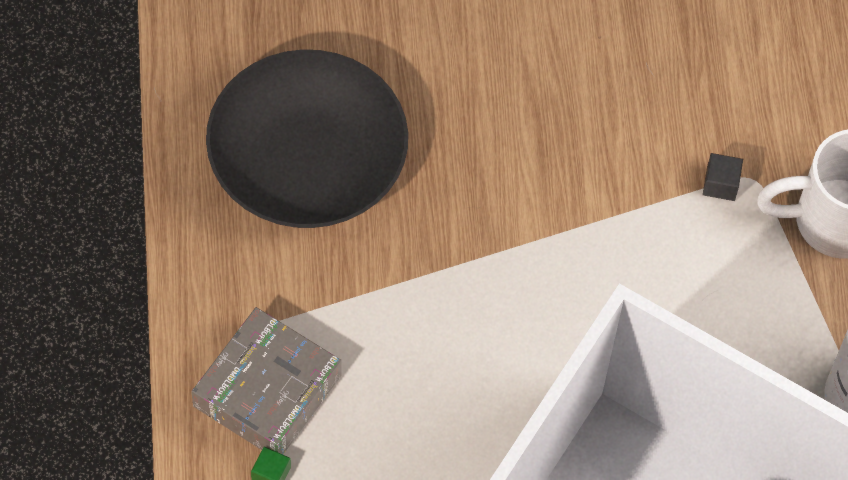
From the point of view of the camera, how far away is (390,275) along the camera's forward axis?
205.2 cm

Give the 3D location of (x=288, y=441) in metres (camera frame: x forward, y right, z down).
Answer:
(1.977, -0.099, 0.147)

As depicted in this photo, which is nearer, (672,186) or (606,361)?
(606,361)

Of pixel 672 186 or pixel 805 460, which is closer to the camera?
pixel 805 460

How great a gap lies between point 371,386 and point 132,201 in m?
1.06

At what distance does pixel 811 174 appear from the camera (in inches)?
79.45

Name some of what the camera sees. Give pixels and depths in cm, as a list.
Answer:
- cube (722, 177): 206.8 cm
- box (266, 382): 197.7 cm

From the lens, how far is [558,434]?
1.92 m

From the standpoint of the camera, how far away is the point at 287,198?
6.804 ft

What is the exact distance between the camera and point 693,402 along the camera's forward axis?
1.93 meters

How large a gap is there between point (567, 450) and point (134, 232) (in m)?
1.12

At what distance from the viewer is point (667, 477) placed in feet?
6.51

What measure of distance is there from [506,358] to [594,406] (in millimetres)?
75

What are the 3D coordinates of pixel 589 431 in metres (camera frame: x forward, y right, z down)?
(1.998, 0.122, 0.141)

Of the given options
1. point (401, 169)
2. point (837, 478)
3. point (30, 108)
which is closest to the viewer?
point (837, 478)

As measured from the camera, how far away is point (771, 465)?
1.94 m

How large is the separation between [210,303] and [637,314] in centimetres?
35.1

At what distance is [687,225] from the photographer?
6.818 ft
